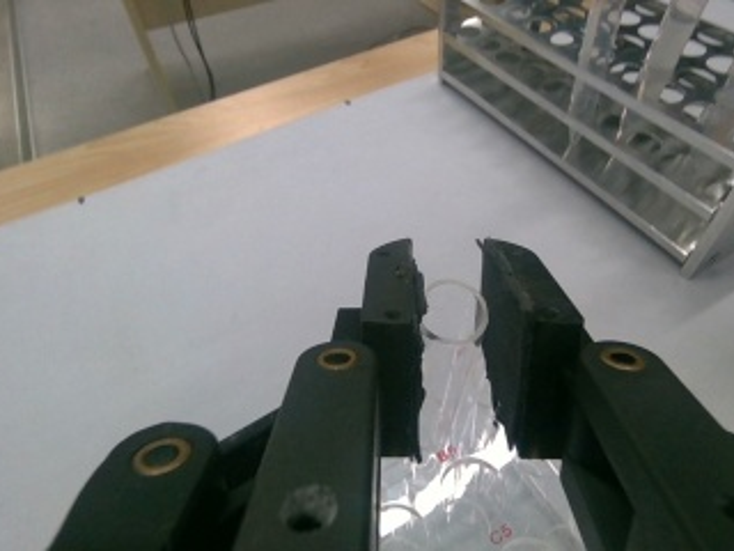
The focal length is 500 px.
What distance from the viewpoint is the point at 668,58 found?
0.814 feet

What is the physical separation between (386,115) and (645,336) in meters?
0.23

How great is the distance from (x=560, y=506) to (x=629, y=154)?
0.18 m

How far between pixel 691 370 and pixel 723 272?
0.07 metres

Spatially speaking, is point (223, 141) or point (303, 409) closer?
point (303, 409)

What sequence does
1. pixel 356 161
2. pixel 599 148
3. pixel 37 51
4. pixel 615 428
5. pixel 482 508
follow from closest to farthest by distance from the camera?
pixel 615 428 < pixel 482 508 < pixel 599 148 < pixel 356 161 < pixel 37 51

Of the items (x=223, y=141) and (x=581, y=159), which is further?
(x=223, y=141)

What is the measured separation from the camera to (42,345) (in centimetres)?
25.8

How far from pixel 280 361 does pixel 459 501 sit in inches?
4.06

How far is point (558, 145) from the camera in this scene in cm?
30.9

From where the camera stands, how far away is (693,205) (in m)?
0.23

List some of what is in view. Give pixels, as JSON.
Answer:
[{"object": "acrylic rack", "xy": [473, 508]}]

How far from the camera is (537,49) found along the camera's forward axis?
284 millimetres

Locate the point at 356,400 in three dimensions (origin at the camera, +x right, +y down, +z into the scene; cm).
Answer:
(-0.1, 1.6, 6.5)

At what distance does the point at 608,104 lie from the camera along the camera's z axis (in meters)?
0.26

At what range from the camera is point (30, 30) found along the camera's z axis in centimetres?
221.8

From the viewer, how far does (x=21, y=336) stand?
0.862 ft

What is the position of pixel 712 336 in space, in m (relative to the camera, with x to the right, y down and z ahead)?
(0.168, 0.030, 0.231)
